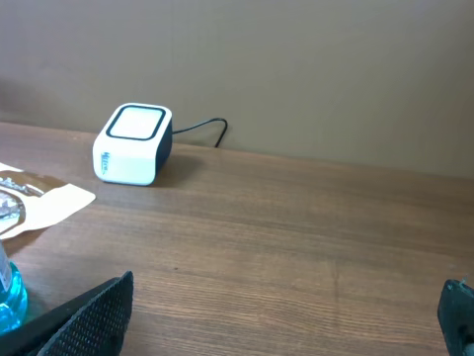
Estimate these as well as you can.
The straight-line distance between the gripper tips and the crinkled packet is 424 millimetres.
